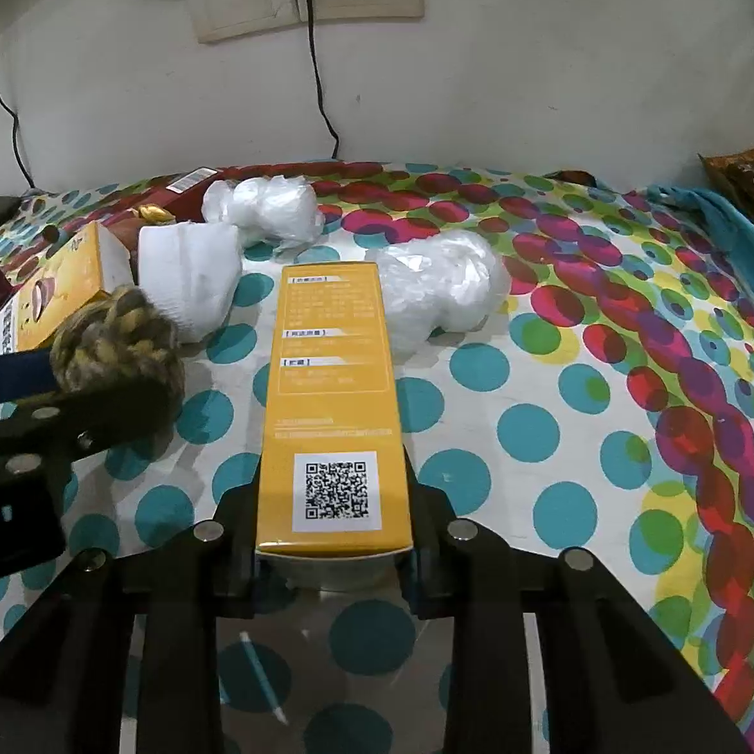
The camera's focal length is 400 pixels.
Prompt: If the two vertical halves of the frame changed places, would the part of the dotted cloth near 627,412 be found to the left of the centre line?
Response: yes

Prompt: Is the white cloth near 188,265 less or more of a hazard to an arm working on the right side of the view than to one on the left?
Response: less

